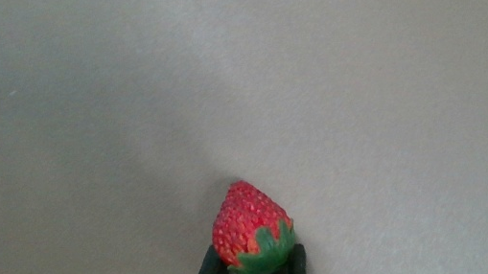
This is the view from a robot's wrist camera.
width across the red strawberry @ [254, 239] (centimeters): 3
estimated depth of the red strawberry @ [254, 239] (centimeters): 13
